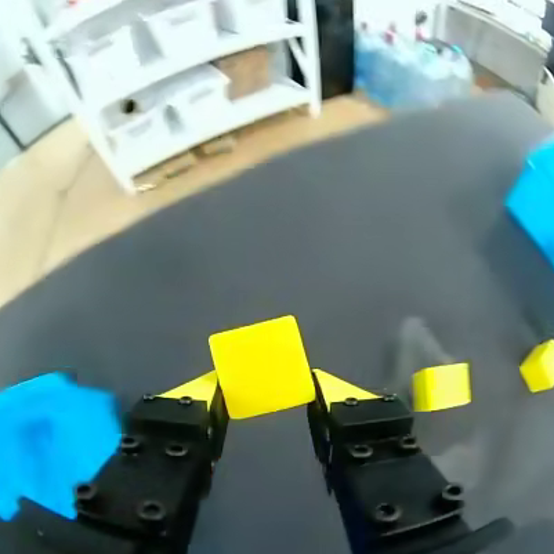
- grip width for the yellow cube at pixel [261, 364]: 3.4 cm
